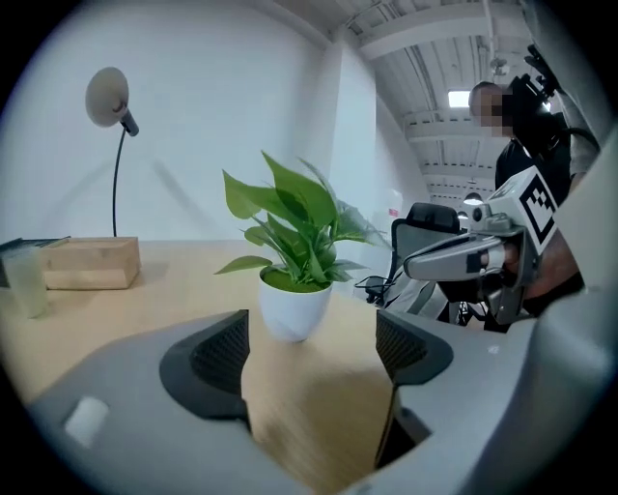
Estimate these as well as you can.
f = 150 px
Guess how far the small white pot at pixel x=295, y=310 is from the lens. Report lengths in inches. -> Close to 6 inches.
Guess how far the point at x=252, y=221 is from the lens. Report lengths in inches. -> Close to 30 inches.
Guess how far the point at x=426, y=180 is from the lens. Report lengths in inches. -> Close to 141 inches.
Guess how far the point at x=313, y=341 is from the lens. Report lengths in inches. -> Close to 7 inches.
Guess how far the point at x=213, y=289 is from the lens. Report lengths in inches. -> Close to 10 inches.
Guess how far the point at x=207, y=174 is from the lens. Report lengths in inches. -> Close to 22 inches.
